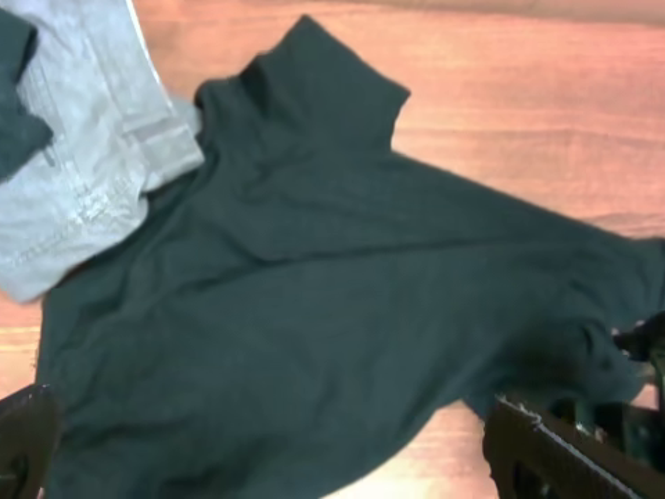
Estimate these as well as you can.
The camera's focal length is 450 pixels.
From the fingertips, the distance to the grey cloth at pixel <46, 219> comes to 31.0 cm.
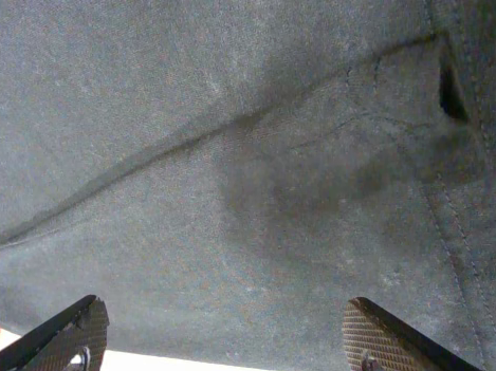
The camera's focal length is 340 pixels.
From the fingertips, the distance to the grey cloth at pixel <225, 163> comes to 5.9 cm.
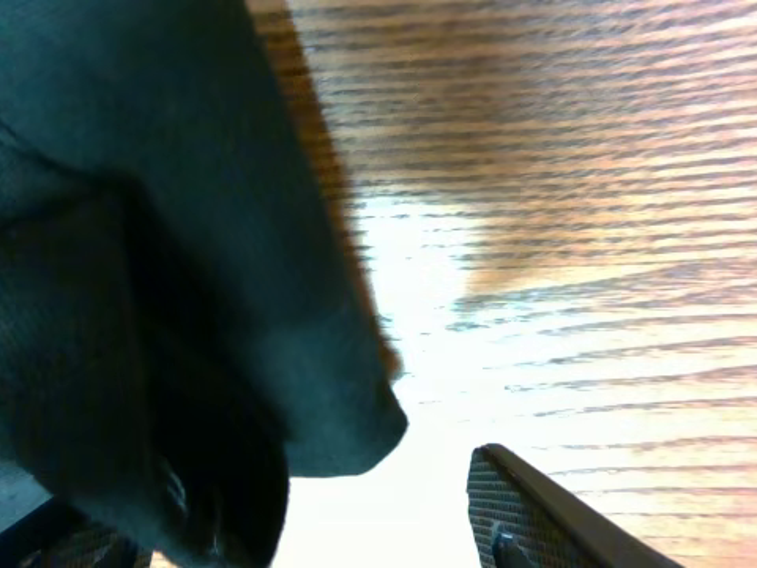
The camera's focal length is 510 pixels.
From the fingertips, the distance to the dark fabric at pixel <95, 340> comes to 4.5 cm.
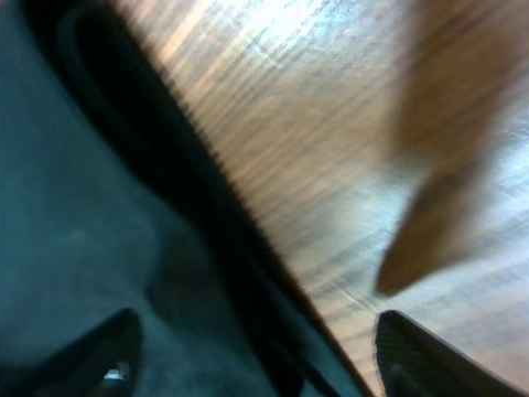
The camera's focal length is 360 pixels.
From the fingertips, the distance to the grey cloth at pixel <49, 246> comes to 8.1 cm.
